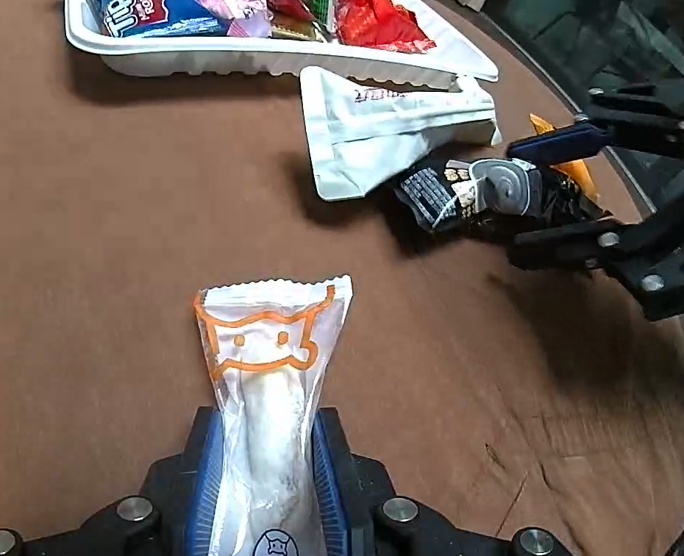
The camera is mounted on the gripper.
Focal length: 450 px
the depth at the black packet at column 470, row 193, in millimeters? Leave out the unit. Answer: 194
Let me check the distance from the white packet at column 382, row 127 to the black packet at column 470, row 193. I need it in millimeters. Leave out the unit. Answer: 48
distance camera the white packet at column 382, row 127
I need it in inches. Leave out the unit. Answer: 7.1
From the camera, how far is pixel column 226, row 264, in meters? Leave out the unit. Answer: 0.163
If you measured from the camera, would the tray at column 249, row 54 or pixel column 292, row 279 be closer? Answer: pixel column 292, row 279
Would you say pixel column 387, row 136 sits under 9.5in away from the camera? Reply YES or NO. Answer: YES
